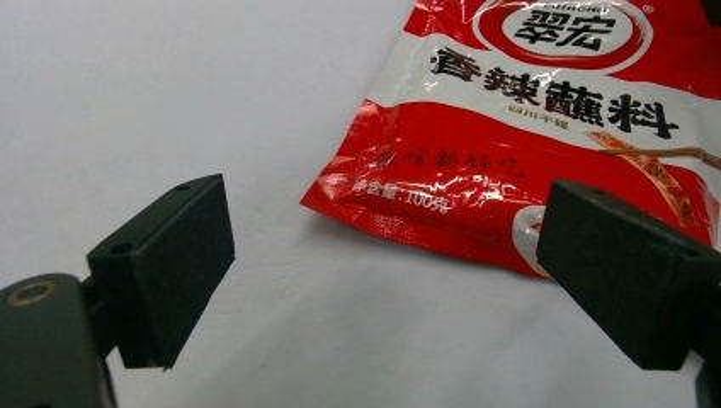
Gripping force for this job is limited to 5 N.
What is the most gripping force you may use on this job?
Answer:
5 N
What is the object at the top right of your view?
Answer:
It is a red and white plastic packet with Chinese writing on it.
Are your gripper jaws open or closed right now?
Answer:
Open, with a wide gap
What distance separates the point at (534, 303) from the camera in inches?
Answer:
It's 5.4 in away.
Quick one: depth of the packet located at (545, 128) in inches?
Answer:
About 6.4 in from the camera.
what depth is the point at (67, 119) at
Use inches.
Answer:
About 7.6 in.
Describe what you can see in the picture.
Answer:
A red and white seasoning packet with Chinese text lies on a plain pale surface, with the two black jaws of my gripper in the foreground.
